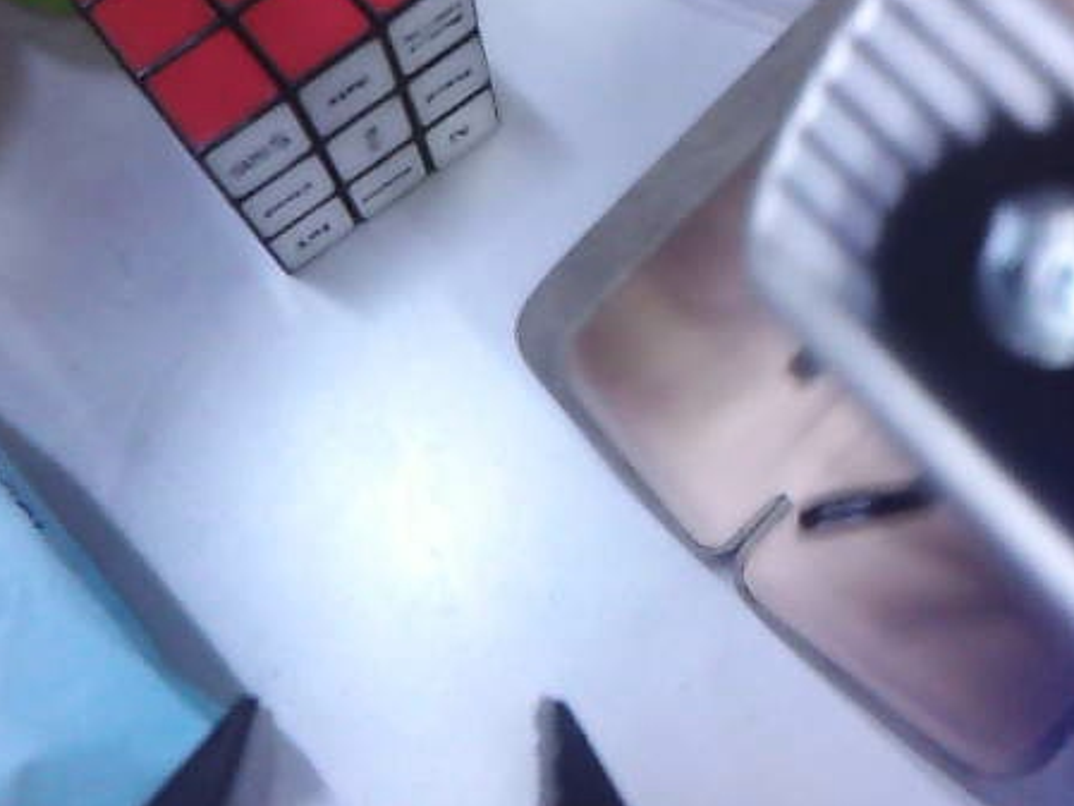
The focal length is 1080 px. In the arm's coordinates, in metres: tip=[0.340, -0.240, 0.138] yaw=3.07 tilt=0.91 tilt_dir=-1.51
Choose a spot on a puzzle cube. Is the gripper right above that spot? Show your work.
Puzzle cube: at (278, 1)
Where the gripper would land: (557, 725)
Gap right in the image ≈ -0.041 m
Gap up in the image ≈ 0.113 m
Image right, in the arm's axes = (cos(yaw), sin(yaw)) = (cos(3.07), sin(3.07)) = (-0.997, 0.072)
Image up, in the arm's axes = (-sin(yaw), cos(yaw)) = (-0.072, -0.997)
Move = gap right × image right + gap up × image up = -0.041 × (-0.997, 0.072) + 0.113 × (-0.072, -0.997) = (0.033, -0.116) m
Goal = tip + move = (0.340, -0.240) + (0.033, -0.116) = (0.373, -0.356) m
Distance to move = √(0.033² + (-0.116)²) = 0.121 m
Lined up (within 0.02 m)? 0.121 ≥ 0.02, so no
